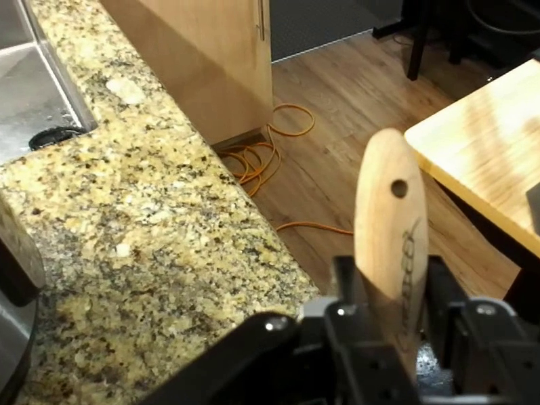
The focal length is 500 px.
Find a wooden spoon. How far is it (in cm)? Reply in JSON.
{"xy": [383, 217], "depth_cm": 14.7}
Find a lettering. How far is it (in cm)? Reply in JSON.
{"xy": [409, 267], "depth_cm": 15.0}
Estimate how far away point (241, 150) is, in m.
1.798
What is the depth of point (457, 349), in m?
0.129
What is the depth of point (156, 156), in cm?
53.7
